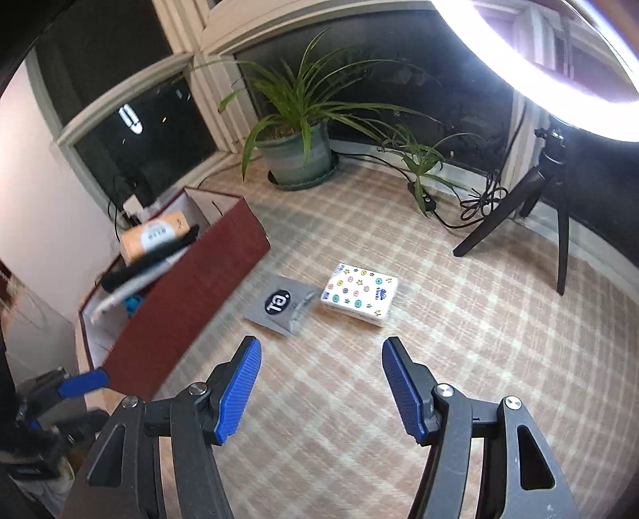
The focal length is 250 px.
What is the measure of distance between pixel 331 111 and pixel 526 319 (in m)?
0.411

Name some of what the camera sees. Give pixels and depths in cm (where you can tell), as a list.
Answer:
- round logo (279, 305): 30.0 cm
- dark red box (191, 295): 27.7 cm
- orange pack (156, 236): 29.4 cm
- potted plant (297, 153)
- black tripod (552, 166)

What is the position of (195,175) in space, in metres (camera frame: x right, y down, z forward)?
(-0.361, -0.298, 0.609)

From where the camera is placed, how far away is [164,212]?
1.189 ft

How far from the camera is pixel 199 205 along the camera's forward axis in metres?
0.407

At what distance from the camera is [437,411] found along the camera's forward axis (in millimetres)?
67

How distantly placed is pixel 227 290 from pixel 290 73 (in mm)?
362

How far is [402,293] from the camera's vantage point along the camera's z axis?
0.278 m

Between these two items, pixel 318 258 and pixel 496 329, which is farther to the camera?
pixel 318 258

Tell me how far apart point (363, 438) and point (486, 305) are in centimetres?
19.9

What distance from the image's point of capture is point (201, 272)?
0.279 m

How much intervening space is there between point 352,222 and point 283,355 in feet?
0.710

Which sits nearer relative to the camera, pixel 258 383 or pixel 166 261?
pixel 258 383

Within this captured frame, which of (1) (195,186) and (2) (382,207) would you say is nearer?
(2) (382,207)

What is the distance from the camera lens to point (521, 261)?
257 mm

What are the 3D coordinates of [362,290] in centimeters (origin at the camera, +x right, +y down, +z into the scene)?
(4.5, 1.4, 25.9)

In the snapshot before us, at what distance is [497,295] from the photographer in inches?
9.57

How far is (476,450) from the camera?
0.515ft
